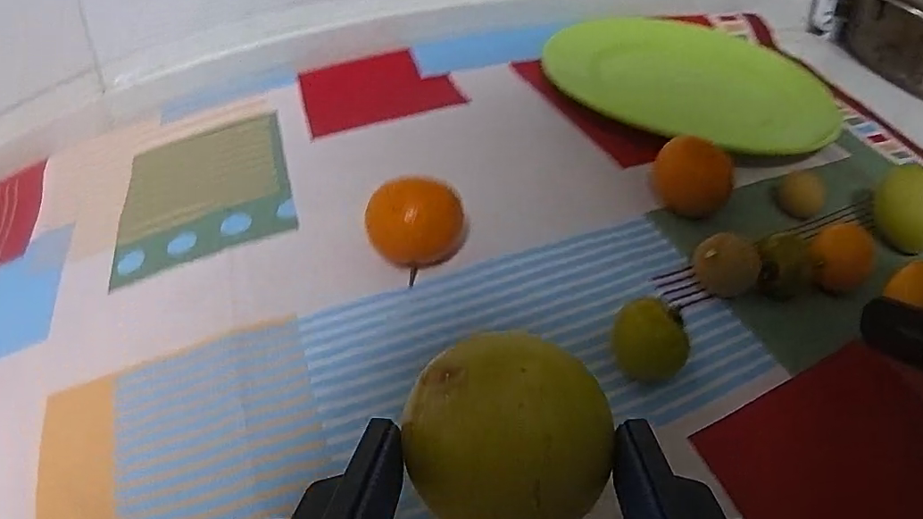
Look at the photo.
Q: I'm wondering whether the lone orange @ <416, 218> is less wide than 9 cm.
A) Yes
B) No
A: A)
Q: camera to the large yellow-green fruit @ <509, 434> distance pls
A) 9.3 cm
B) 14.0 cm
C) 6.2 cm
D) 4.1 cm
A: A)
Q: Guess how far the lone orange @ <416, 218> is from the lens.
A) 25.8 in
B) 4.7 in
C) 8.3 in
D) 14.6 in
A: C)
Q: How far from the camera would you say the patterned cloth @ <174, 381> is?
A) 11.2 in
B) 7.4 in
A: B)
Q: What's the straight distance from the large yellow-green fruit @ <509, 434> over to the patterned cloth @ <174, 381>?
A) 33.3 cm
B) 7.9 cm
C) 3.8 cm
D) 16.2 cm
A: D)
